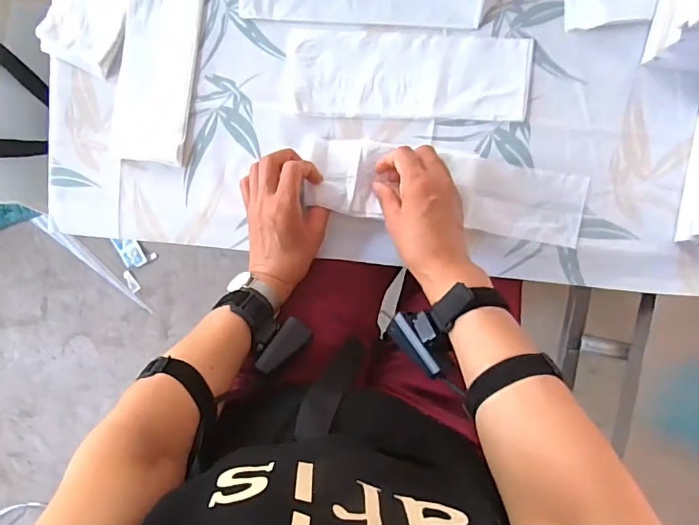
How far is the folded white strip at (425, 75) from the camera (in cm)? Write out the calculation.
Edge pixels: (290, 73), (531, 79)
True span ≈ 26.0 cm
Span in pixels = √((531 - 290)² + (79 - 73)²) = 241 px
Focal length ≈ 480 px
Distance = focal length × true span / span in pixels = 480 × 26.0 / 241 = 51.8 cm
